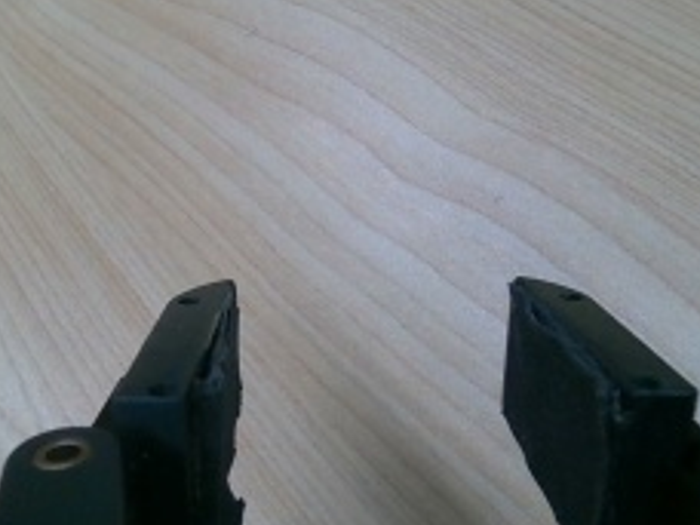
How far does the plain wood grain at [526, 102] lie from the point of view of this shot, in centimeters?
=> 17.8
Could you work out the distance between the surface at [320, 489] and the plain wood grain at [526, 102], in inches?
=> 4.4
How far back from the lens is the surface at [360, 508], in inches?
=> 5.3
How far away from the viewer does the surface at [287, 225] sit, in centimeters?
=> 16.8
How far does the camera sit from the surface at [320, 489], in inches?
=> 5.4
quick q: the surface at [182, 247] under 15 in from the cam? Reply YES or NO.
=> YES
